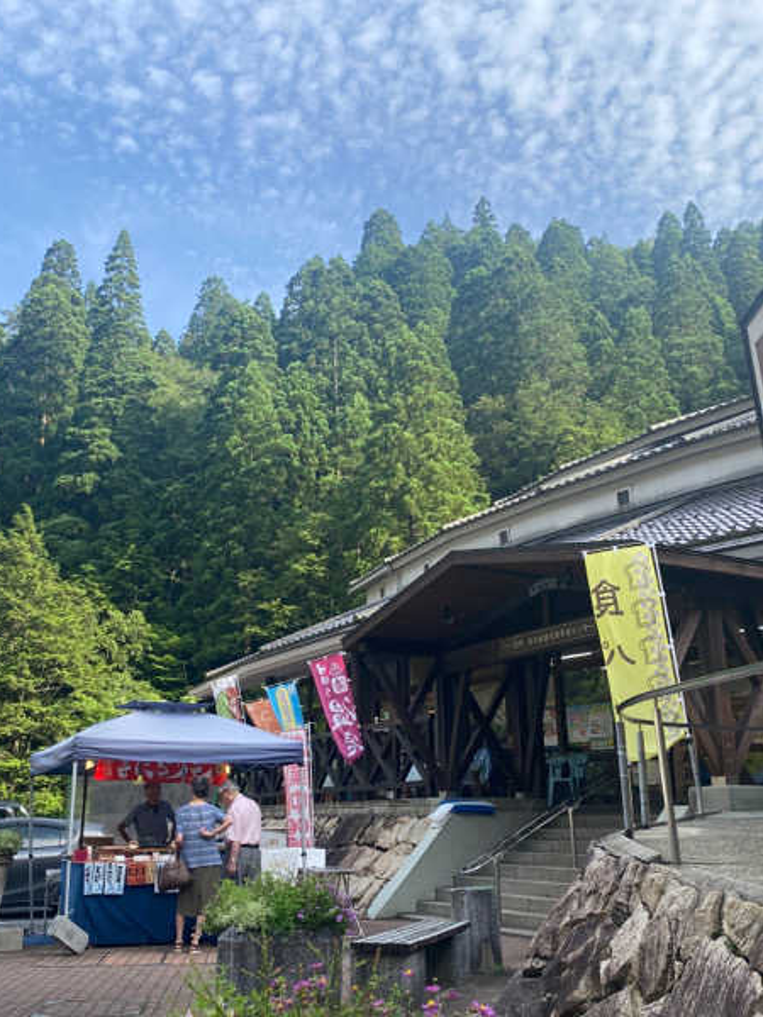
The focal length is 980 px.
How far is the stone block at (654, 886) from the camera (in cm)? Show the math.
Opposite edges: (665, 867), (649, 910)
Actual size ≈ 22.5 cm
Size in pixels = √((665 − 649)² + (910 − 867)²) = 46 px
Distance = focal length × actual size / size in pixels = 980 × 22.5 / 46 = 479.3 cm
